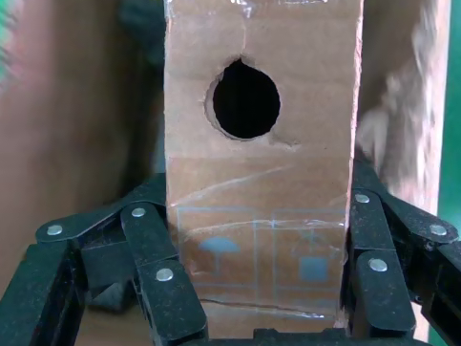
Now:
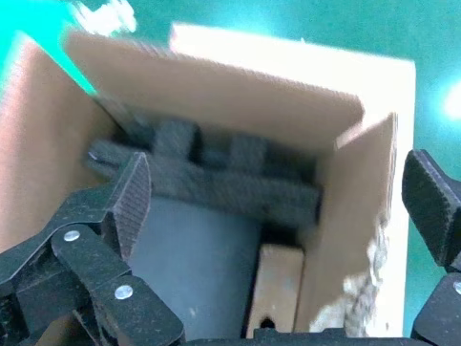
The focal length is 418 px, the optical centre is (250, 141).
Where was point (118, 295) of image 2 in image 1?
on the gripper
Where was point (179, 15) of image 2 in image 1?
out of view
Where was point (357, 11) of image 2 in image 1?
out of view
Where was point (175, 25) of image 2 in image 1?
out of view
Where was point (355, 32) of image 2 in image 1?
out of view
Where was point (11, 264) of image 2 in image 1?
on the gripper
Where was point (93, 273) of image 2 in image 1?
on the gripper
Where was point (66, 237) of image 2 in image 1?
on the gripper
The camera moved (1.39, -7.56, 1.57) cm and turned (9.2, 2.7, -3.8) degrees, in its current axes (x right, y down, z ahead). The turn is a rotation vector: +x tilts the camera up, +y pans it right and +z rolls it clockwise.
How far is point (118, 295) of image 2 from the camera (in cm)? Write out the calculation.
In image 1: it moves with the camera, so can't triangulate
Depth by eye ≈ 8.3 cm
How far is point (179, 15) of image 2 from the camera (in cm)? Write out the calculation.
In image 1: out of view, so can't triangulate
Depth by eye ≈ 48.5 cm
